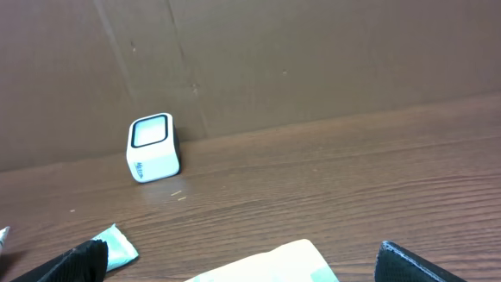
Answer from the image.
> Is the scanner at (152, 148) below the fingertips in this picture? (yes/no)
No.
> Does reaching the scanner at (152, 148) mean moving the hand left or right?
Left!
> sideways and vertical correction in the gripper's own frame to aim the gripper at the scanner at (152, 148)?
It's 16cm left and 13cm down in the gripper's frame.
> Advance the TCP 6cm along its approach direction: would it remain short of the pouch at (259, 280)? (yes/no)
yes
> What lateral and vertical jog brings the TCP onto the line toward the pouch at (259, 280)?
About 2cm right and 15cm down.
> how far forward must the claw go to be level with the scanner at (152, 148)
39cm from the fingertips.
